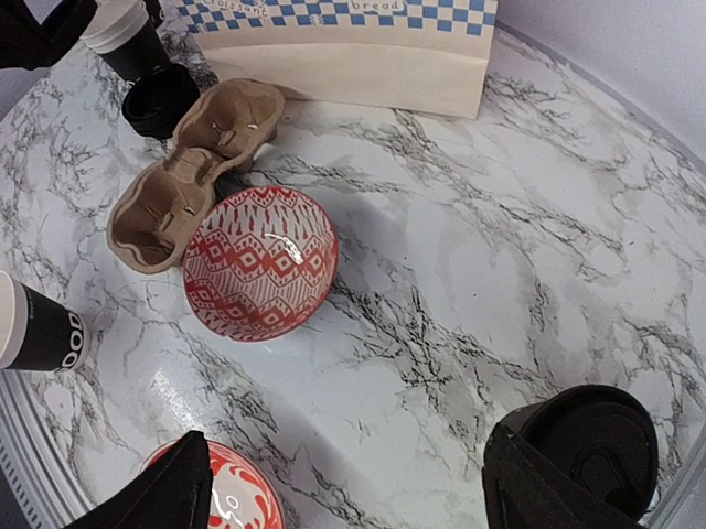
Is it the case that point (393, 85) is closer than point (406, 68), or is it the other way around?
point (406, 68)

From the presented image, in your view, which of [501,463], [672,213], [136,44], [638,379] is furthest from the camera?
[136,44]

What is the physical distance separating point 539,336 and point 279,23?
1.116 ft

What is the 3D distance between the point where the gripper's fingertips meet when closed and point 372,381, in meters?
0.188

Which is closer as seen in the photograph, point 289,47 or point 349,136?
point 289,47

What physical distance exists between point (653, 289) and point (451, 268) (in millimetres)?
197

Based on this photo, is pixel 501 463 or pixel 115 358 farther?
pixel 115 358

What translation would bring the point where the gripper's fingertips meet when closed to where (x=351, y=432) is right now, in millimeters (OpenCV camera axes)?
(4, 76, 172)

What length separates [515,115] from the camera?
342mm

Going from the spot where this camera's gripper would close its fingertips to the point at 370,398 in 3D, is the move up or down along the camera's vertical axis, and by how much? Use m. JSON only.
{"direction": "down", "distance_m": 0.050}

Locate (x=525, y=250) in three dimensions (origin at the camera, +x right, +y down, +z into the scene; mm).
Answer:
(152, -10, 294)

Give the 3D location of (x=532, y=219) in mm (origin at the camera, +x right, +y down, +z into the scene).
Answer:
(163, -37, 302)

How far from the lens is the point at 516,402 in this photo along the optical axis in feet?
0.837

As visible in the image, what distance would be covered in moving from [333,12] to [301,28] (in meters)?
0.036

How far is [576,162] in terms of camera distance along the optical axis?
0.315 meters

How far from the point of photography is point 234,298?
11.62 inches

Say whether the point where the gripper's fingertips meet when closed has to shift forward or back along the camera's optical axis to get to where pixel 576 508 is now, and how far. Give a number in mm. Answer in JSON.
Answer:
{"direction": "back", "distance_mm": 41}

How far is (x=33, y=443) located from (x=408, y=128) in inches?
20.84

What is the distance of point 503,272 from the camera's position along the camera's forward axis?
0.291 m

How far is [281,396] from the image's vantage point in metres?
0.281

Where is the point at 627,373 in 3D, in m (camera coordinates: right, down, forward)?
(0.235, 0.092, 0.246)

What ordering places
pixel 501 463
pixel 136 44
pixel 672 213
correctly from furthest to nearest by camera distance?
1. pixel 136 44
2. pixel 672 213
3. pixel 501 463

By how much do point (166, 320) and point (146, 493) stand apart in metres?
0.282

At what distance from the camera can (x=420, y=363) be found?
27.6cm

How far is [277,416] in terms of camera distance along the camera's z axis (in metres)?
0.276

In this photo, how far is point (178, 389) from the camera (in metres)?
0.293

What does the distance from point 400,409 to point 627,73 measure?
0.445 meters
